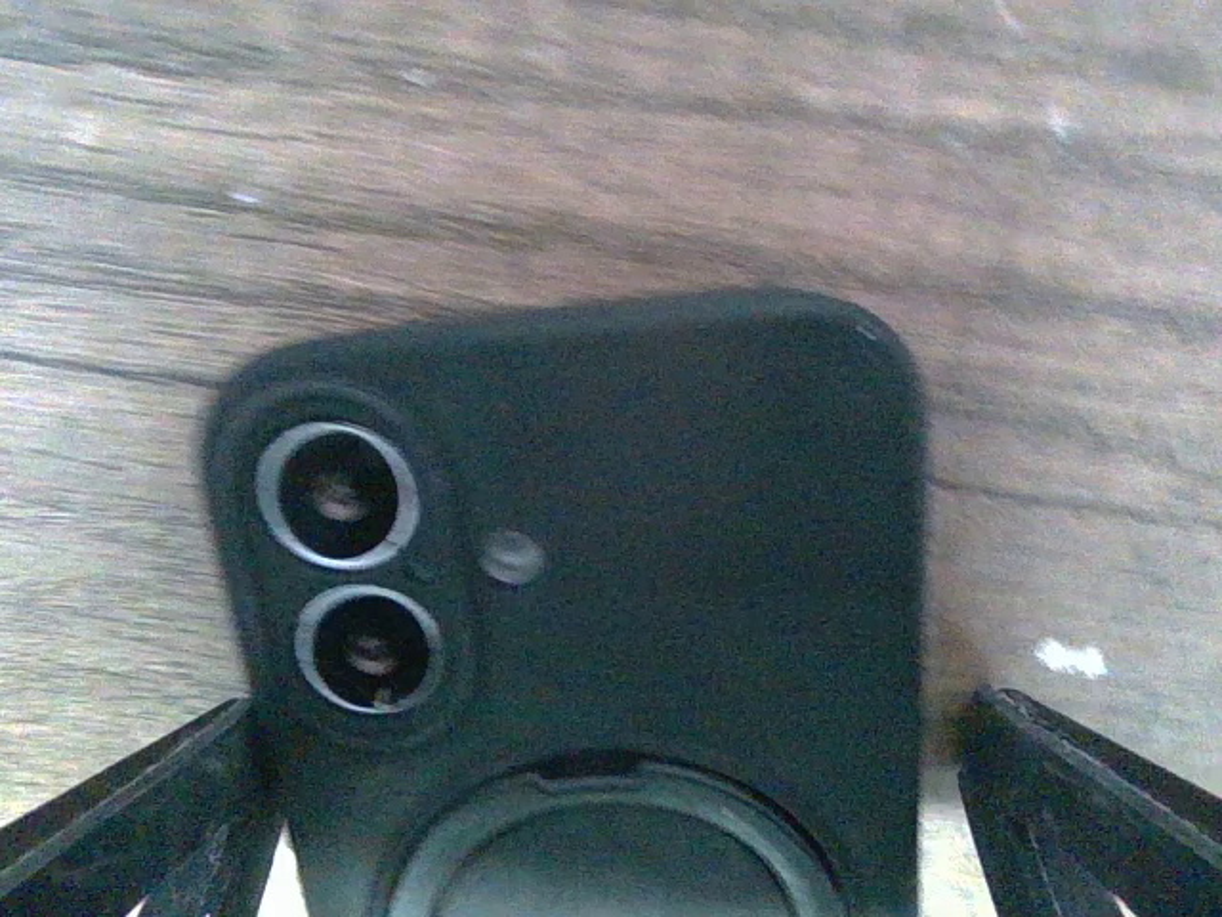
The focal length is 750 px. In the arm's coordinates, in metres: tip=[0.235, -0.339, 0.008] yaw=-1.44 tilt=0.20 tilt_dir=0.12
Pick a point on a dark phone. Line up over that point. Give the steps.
Dark phone: at (575, 564)
Spot straight below the gripper: (623, 737)
Offset right in the image ≈ -0.004 m
Offset up in the image ≈ 0.028 m
Image right, in the arm's axes = (cos(yaw), sin(yaw)) = (cos(-1.44), sin(-1.44)) = (0.130, -0.991)
Image up, in the arm's axes = (-sin(yaw), cos(yaw)) = (0.991, 0.130)
Move = offset right × image right + offset up × image up = -0.004 × (0.130, -0.991) + 0.028 × (0.991, 0.130) = (0.027, 0.008) m
Target = tip + move = (0.235, -0.339) + (0.027, 0.008) = (0.262, -0.331) m
Length of the move = √(0.027² + 0.008²) = 0.028 m
Lined up before moving (within 0.02 m)? 0.028 ≥ 0.02, so no
